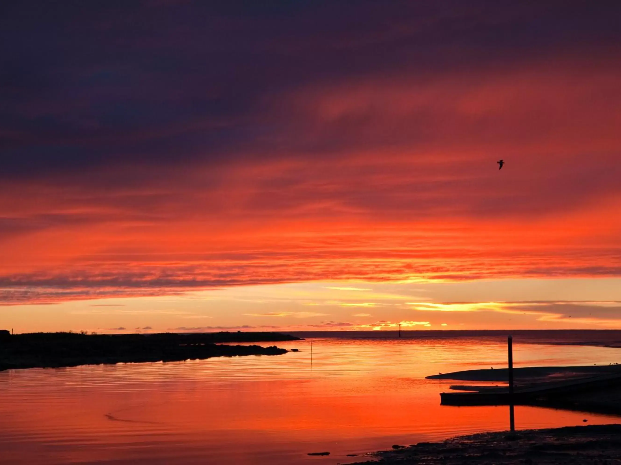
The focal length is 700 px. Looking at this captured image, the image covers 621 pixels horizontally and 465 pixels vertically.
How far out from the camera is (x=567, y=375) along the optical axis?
54.2m

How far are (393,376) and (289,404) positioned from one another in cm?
2060

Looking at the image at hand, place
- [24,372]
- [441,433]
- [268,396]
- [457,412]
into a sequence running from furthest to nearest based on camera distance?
1. [24,372]
2. [268,396]
3. [457,412]
4. [441,433]

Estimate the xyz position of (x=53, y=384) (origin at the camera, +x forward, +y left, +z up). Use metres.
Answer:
(52.66, 19.25, -11.40)

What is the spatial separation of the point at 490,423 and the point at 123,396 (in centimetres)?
2340

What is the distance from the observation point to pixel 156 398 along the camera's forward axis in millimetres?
42498

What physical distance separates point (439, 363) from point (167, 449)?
5565cm

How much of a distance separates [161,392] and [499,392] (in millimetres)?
21786

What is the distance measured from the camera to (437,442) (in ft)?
86.9

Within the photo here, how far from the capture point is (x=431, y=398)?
42.3 meters

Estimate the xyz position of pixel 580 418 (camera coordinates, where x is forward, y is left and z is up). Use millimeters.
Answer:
(33688, -13156, -9055)

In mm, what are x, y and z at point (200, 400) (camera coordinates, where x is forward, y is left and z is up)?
(42321, 6630, -10186)

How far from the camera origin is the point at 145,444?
27315 millimetres

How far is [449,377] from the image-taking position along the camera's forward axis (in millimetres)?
57069

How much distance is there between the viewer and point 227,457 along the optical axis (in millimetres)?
24841

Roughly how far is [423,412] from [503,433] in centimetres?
867

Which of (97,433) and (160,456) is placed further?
(97,433)

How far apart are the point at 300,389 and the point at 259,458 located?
967 inches

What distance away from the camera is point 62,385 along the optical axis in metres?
51.0

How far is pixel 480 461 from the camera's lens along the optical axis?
862 inches

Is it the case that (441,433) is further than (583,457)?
Yes

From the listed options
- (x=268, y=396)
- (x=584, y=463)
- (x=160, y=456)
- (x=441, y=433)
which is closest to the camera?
(x=584, y=463)

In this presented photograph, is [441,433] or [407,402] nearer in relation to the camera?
[441,433]
